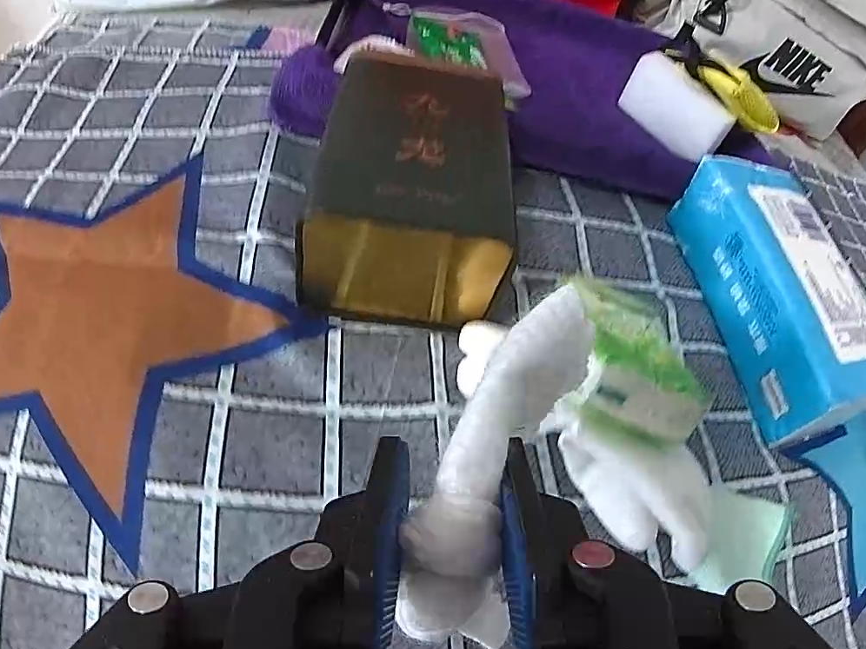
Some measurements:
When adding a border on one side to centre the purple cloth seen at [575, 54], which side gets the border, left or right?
Right
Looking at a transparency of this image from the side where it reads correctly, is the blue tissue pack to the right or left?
Right
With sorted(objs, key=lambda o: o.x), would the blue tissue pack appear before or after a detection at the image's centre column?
After
